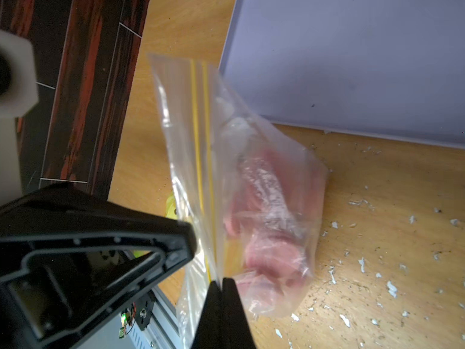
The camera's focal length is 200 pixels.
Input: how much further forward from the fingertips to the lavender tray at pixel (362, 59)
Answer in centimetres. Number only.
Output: 16.4
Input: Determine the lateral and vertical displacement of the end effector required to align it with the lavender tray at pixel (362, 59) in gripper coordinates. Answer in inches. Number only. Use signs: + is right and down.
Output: 5.6, -3.7
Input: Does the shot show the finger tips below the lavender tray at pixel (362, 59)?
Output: yes
